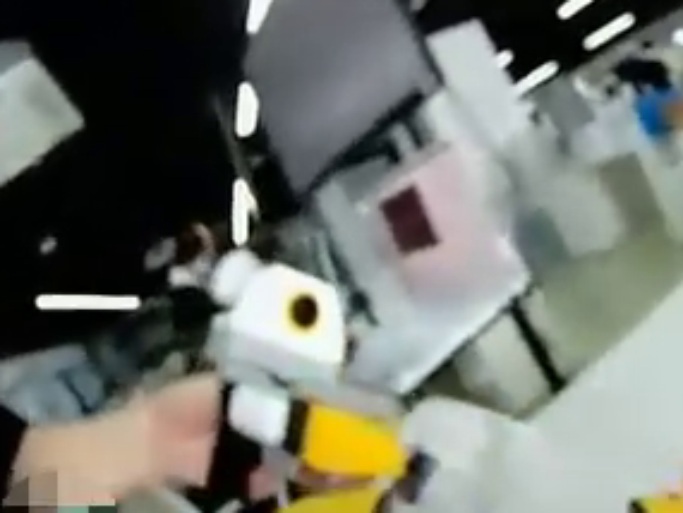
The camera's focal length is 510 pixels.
1. Pixel 99,339 — depth? No need to be exact.
Its depth is about 4.99 m.
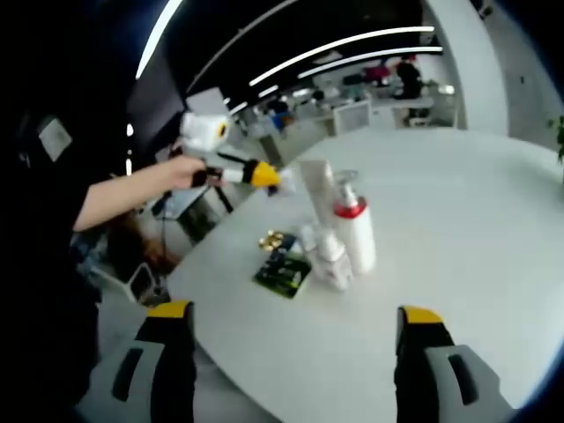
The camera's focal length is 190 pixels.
2. Pixel 405,260 — depth? No need to be exact.
Its depth is about 0.26 m.
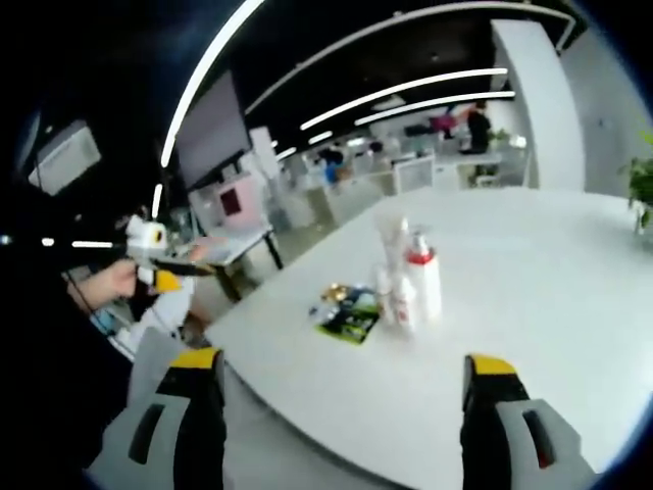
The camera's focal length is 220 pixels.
3. Pixel 293,78 — depth? No need to be exact.
Its depth is about 2.72 m.
